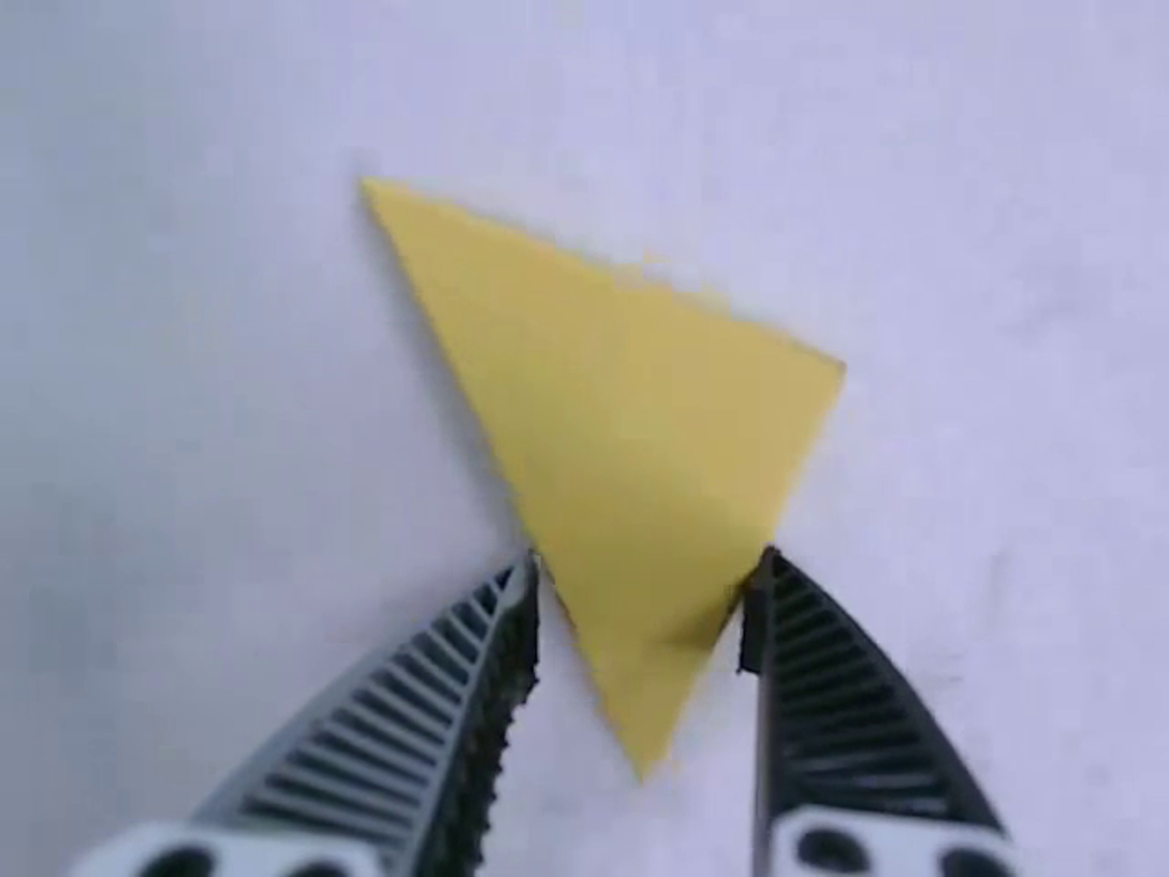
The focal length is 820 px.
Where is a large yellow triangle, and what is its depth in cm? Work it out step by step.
Location: (651, 421)
Endpoints: (507, 476), (795, 343)
Apparent size = sqrt((795 - 507)**2 + (476 - 343)**2) = 317 px
Physical size ~ 4.7 cm
Distance = focal length * physical size / apparent size = 820 * 4.7 / 317 = 12.2 cm
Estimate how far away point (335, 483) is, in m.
0.132
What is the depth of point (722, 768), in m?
0.135
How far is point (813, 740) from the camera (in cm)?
9.0
